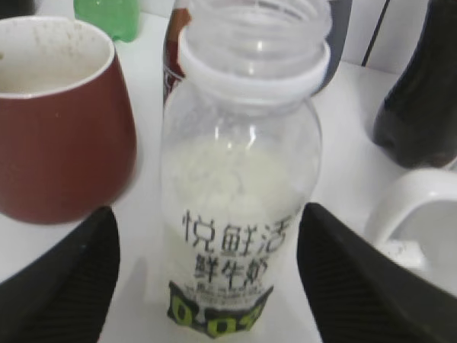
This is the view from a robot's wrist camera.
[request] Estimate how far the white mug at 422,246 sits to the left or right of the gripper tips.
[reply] My estimate is 10.0 cm to the right.
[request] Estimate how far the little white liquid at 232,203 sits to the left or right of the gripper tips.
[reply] My estimate is 0.6 cm to the right.
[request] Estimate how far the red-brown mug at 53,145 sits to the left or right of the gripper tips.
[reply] My estimate is 6.8 cm to the left.
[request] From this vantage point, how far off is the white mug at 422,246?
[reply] Its depth is about 17.8 cm.
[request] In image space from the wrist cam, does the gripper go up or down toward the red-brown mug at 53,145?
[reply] Shift up.
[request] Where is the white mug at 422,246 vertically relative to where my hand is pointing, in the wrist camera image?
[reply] Just 3.8 cm down.
